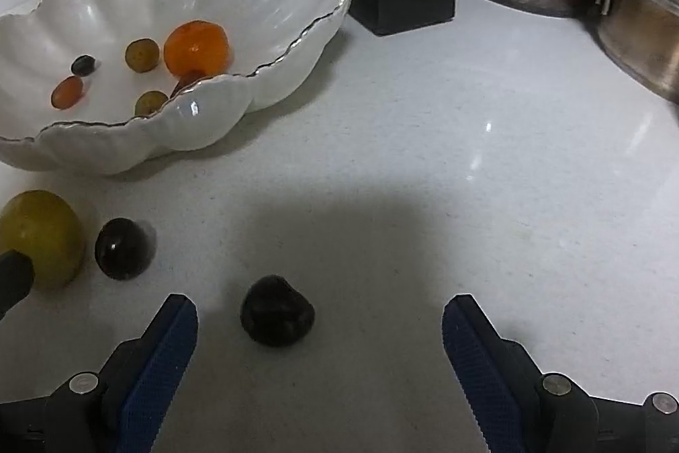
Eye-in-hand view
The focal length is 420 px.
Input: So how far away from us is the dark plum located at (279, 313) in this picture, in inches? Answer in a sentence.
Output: The distance from the camera to the dark plum located at (279, 313) is 5.7 in.
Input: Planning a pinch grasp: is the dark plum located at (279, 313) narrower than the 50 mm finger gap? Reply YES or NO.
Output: YES
